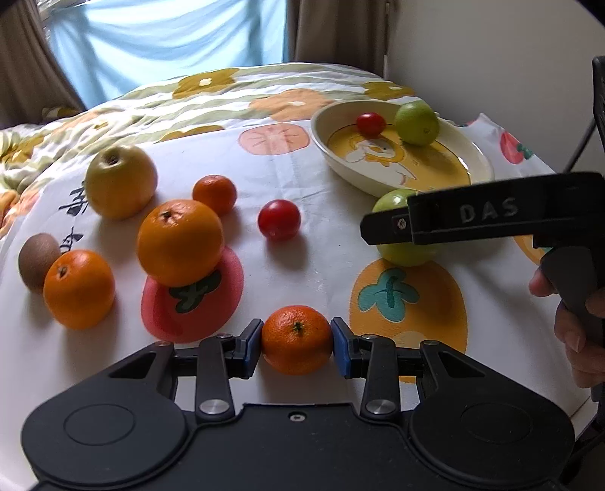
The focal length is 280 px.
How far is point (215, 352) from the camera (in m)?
0.092
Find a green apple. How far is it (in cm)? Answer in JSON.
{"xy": [416, 121], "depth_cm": 26.8}
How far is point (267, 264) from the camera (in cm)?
20.0
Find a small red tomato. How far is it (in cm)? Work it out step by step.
Location: (280, 215)
Edge pixels: (257, 220), (300, 220)
Size in the image = 300 - 257 = 43 px
Physical size: about 3.1 cm
Depth = focal length * physical size / size in the image = 280 * 3.1 / 43 = 20.2 cm
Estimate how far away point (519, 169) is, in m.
0.289
